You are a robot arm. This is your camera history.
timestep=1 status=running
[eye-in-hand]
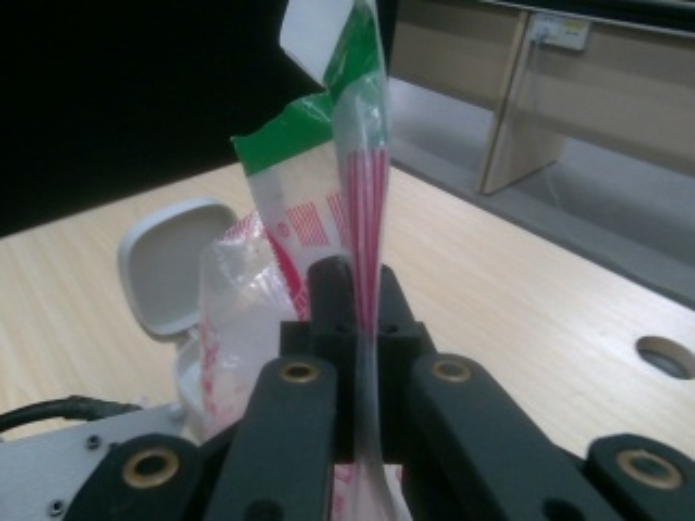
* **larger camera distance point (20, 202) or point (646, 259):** point (646, 259)
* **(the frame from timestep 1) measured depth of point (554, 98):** 160.5 cm
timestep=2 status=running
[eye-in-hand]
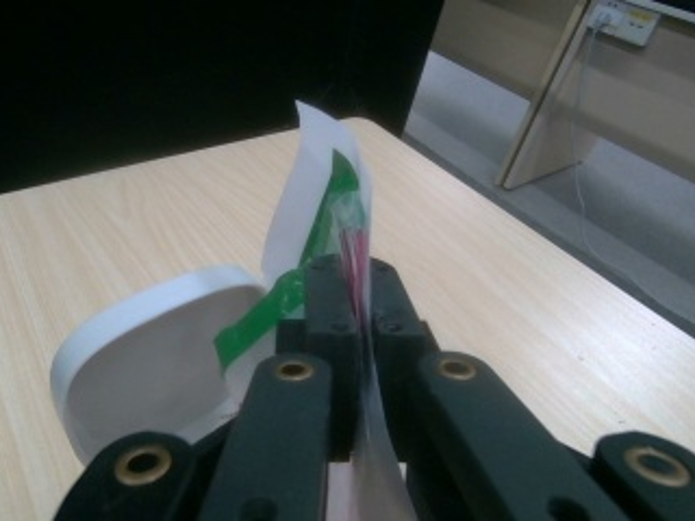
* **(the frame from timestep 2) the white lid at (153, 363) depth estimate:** 13.7 cm
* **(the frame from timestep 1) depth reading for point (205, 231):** 26.1 cm
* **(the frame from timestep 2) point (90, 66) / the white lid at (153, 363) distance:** 80.7 cm
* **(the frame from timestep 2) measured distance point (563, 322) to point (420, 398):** 39.3 cm
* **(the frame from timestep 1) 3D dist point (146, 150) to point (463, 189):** 130.6 cm
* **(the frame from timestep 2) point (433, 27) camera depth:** 120.4 cm
